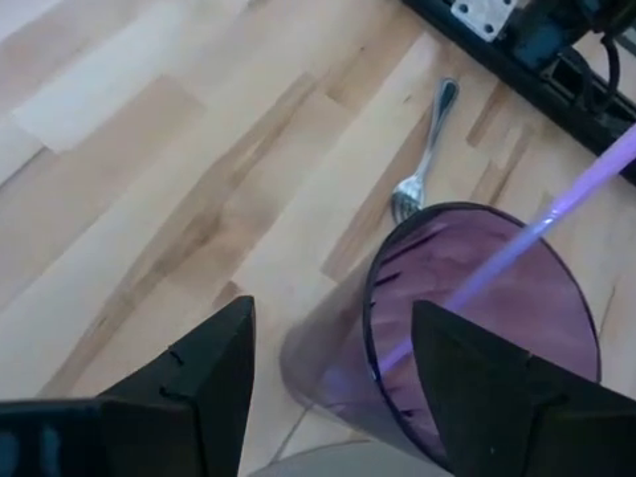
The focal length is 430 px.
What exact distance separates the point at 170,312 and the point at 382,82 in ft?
0.85

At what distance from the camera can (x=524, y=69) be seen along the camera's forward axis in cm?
41.3

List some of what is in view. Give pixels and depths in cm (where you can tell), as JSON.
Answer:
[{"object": "purple faceted cup", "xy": [496, 330]}, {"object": "purple straw", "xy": [595, 179]}, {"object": "silver fork", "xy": [427, 150], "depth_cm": 36.4}]

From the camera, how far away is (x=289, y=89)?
0.34 meters

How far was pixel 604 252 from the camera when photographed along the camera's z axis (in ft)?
1.29

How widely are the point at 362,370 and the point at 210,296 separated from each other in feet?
0.52

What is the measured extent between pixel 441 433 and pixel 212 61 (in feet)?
1.03

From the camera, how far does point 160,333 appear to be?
25.1cm

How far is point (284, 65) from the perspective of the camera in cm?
34.7

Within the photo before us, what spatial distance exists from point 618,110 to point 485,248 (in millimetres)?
384

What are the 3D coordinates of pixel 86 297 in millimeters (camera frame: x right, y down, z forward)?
(-135, 34, 244)

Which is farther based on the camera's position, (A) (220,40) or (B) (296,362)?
(A) (220,40)

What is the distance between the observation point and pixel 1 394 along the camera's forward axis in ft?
0.71

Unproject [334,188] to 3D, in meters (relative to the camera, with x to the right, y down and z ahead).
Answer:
(0.012, -0.037, 0.323)

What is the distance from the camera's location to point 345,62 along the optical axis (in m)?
0.37

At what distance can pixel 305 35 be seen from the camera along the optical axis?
36.5cm

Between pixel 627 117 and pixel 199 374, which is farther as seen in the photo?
pixel 627 117

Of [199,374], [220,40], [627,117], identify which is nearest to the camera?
[199,374]
